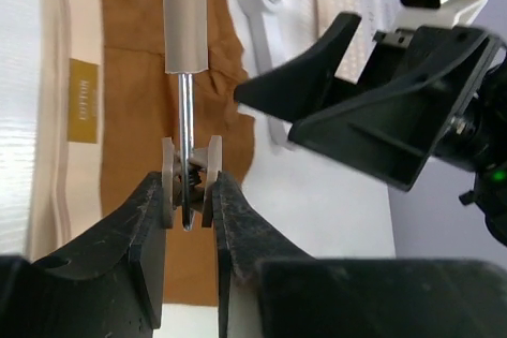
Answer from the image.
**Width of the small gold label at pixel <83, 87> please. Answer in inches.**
0.8

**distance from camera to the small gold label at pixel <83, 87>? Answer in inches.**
11.6

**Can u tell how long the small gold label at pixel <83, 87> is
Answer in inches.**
2.3

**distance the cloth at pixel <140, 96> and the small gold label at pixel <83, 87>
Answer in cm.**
5.3

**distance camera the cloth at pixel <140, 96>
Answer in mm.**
335

